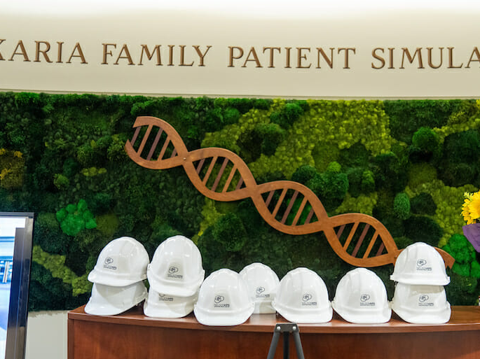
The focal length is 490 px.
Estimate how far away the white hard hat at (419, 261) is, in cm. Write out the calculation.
Endpoints: (390, 278), (449, 278)
Physical span ≈ 25.3 cm
Apparent span = 449 − 390 = 59 px
Distance from the camera = focal length × physical span / apparent span = 490 × 25.3 / 59 = 210.1 cm
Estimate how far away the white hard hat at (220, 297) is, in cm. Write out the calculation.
Endpoints: (194, 306), (253, 306)
Physical span ≈ 23.5 cm
Apparent span = 253 − 194 = 59 px
Distance from the camera = focal length × physical span / apparent span = 490 × 23.5 / 59 = 195.2 cm
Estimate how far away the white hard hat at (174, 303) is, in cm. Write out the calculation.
Endpoints: (143, 303), (195, 302)
Physical span ≈ 21.4 cm
Apparent span = √((195 − 143)² + (303 − 302)²) = 52 px
Distance from the camera = focal length × physical span / apparent span = 490 × 21.4 / 52 = 201.7 cm
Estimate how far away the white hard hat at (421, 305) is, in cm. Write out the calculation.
Endpoints: (391, 303), (450, 308)
Physical span ≈ 25.2 cm
Apparent span = √((450 − 391)² + (308 − 303)²) = 59 px
Distance from the camera = focal length × physical span / apparent span = 490 × 25.2 / 59 = 209.3 cm
